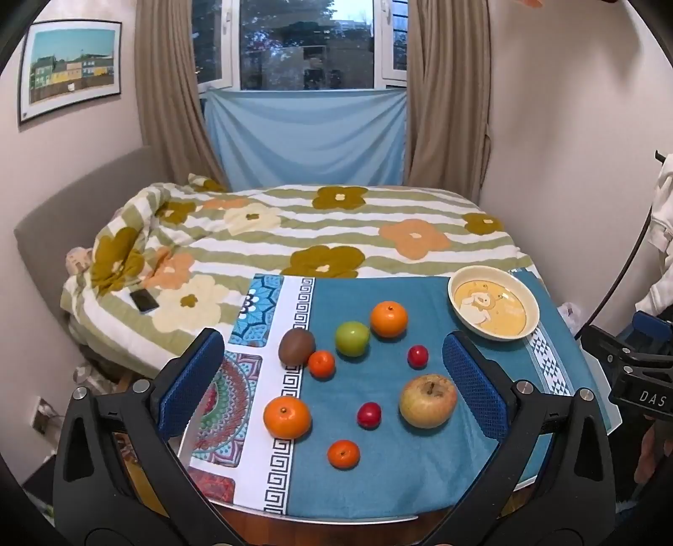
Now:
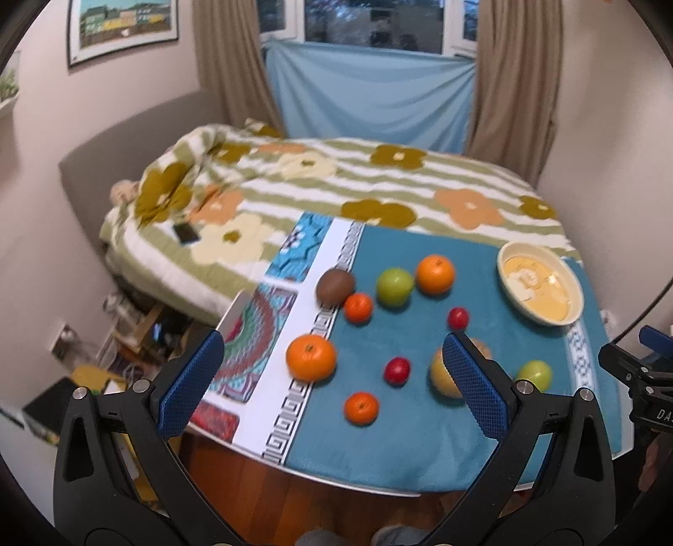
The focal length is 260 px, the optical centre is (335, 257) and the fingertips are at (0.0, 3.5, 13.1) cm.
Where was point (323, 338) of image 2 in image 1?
[294, 397]
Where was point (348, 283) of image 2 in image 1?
[307, 342]
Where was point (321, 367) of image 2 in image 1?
[298, 424]
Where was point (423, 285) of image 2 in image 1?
[379, 331]
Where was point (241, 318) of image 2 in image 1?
[214, 388]
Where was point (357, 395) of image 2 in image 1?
[337, 443]
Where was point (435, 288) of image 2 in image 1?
[391, 332]
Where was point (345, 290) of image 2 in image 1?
[306, 349]
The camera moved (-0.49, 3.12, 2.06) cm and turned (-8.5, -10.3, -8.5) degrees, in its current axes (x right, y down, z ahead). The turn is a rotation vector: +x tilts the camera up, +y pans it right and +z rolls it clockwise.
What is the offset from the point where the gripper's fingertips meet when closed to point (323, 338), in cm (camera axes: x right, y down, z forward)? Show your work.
Same point in image 1: (294, 397)
Lens distortion: too large to triangulate
Depth by eye ≈ 28.4 cm
Right of the camera ≈ -1.4 cm
Down from the camera ≈ 9.2 cm
Offset = (right, down, depth) − fingertips = (-1.4, 9.2, 28.4) − (0.0, 3.5, 13.1) = (-1.4, 5.7, 15.3) cm
Would closing now pinch that exact spot? no
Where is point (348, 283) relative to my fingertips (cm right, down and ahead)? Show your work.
Same point in image 1: (307, 342)
Lens distortion: too large to triangulate
Depth by eye ≈ 35.3 cm
Right of the camera = (x − centre x) × depth ÷ focal length = (348 − 335) × 35.3 ÷ 260 = 1.8 cm
Down from the camera = (y − centre y) × depth ÷ focal length = (283 − 257) × 35.3 ÷ 260 = 3.5 cm
Offset = (right, down, depth) − fingertips = (1.8, 3.5, 35.3) − (0.0, 3.5, 13.1) = (1.8, 0.0, 22.2) cm
Would closing now pinch that exact spot? no
